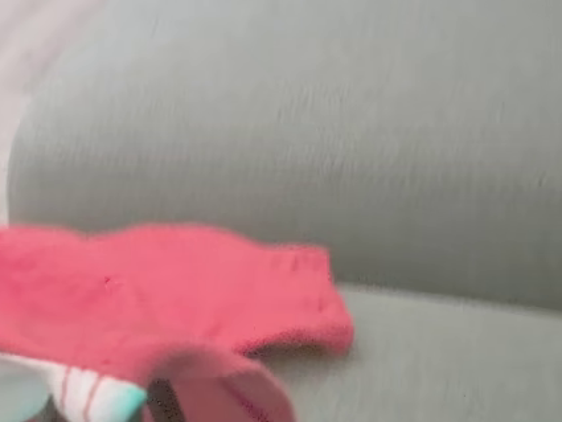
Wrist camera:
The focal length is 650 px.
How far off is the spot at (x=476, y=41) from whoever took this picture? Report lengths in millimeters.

544mm

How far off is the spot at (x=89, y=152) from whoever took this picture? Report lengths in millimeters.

519mm

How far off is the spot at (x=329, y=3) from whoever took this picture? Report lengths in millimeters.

593mm

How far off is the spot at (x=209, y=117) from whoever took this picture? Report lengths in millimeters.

514mm

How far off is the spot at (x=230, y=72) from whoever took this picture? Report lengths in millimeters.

541mm

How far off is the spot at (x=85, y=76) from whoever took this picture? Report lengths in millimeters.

566mm

